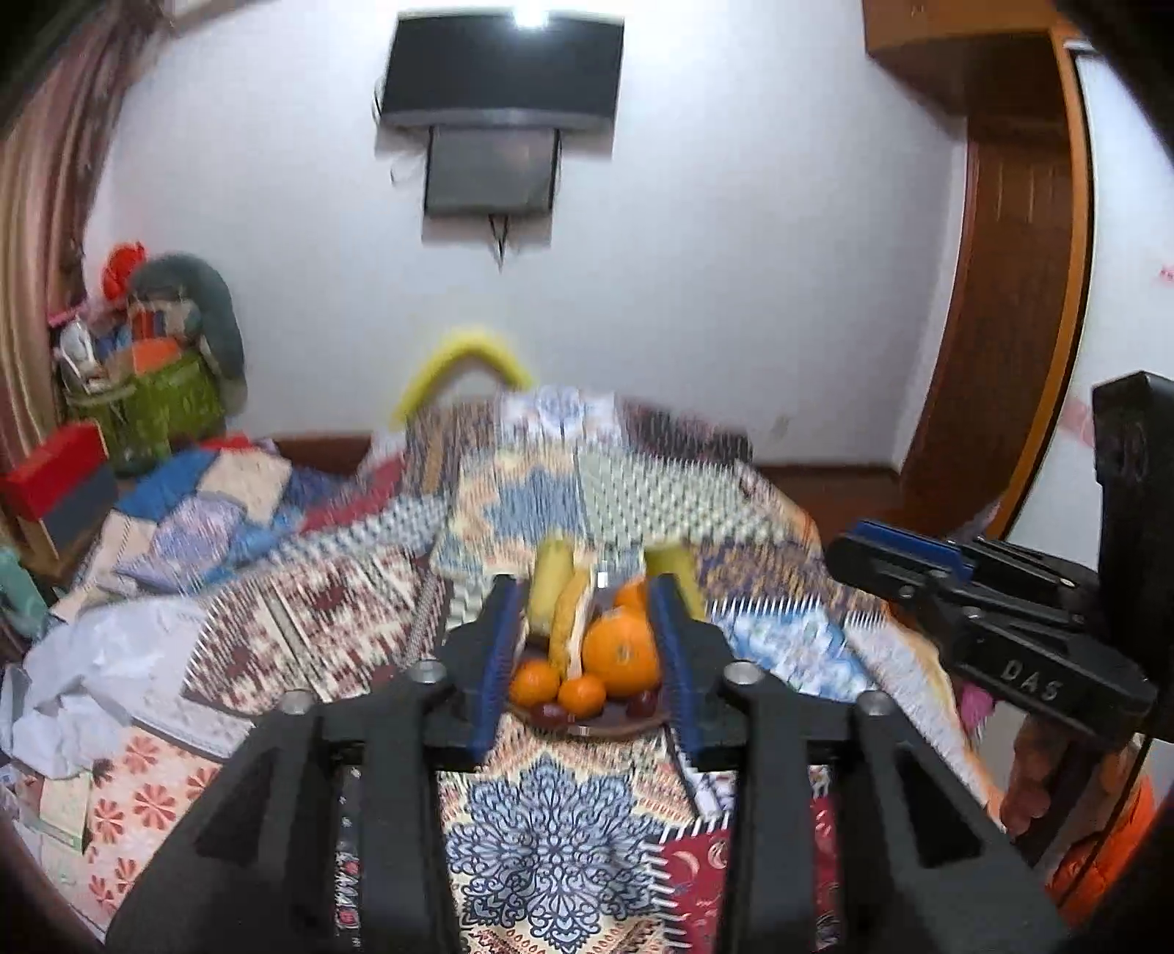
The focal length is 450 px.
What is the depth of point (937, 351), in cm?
166.1
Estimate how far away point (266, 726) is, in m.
0.05
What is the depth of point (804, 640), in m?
0.38
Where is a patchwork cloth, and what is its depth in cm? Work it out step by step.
Pixel: (560, 415)
Opposite edges: (500, 414), (618, 416)
Size in pixels = √((618 - 500)² + (416 - 414)²) = 118 px
True size ≈ 19.4 cm
Distance = focal length × true size / size in pixels = 450 × 19.4 / 118 = 74.0 cm
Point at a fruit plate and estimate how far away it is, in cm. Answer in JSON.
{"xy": [613, 723], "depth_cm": 27.7}
